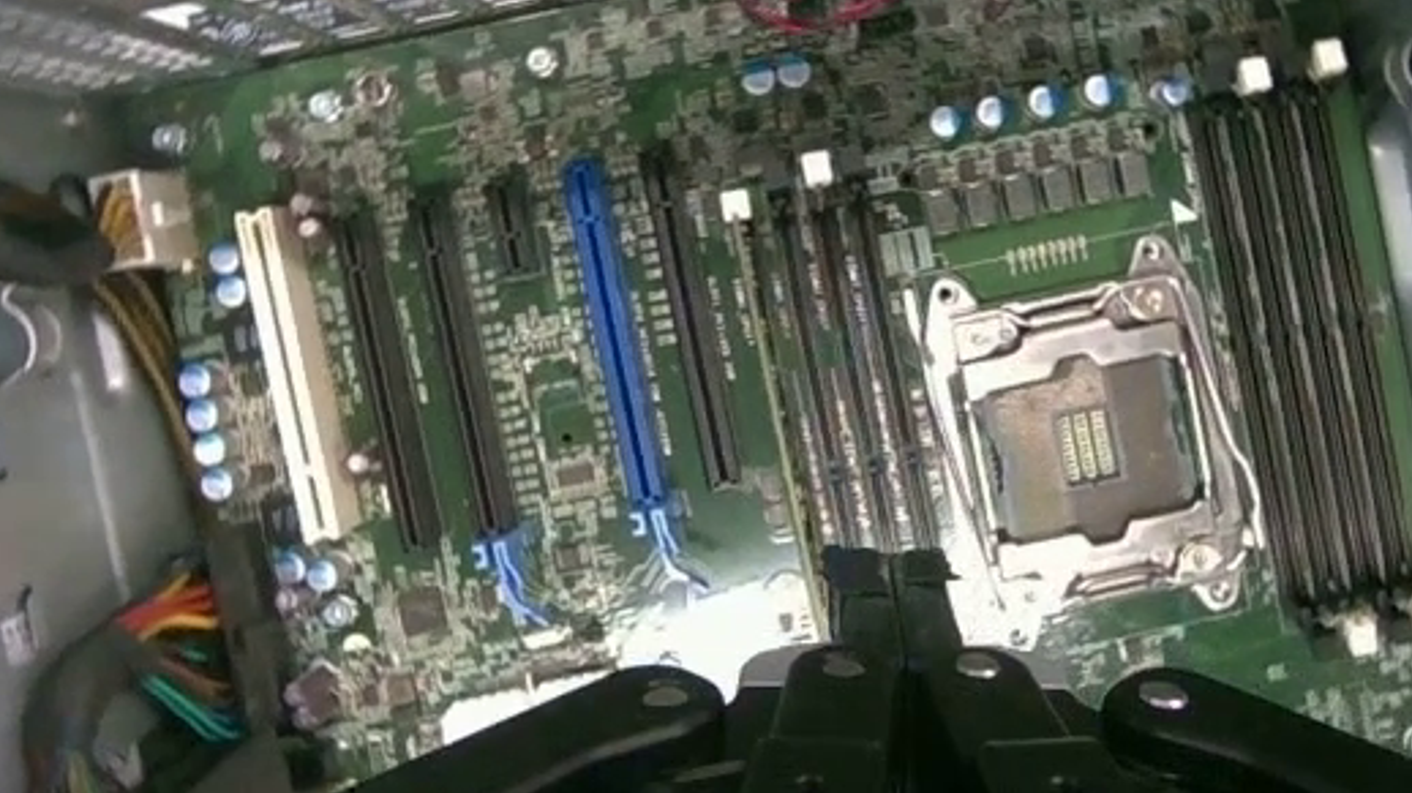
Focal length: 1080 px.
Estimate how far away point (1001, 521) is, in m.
0.286
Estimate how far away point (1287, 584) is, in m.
0.287
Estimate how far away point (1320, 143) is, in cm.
28.6
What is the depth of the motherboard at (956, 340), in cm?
28.7
